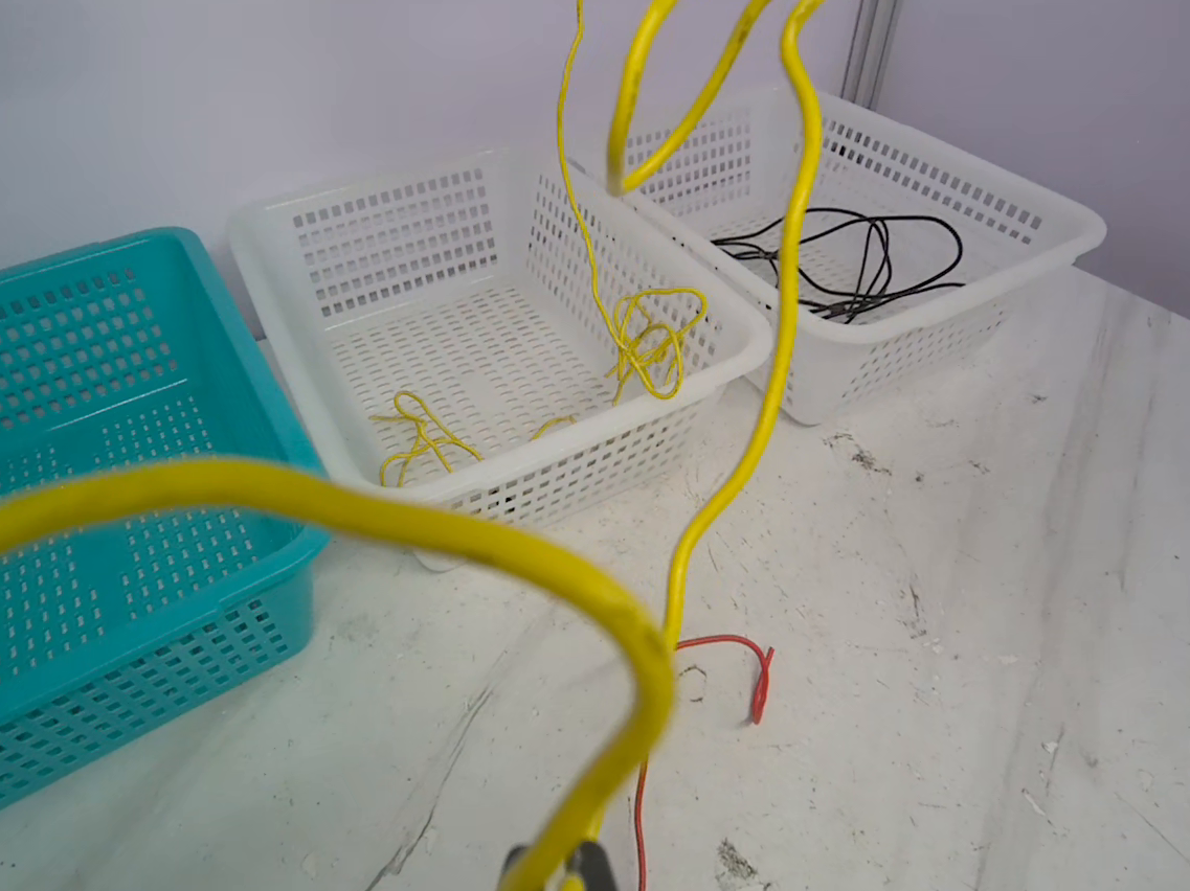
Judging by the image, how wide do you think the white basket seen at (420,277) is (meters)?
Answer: 0.263 m.
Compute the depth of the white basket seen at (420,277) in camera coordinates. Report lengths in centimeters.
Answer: 62.1 cm.
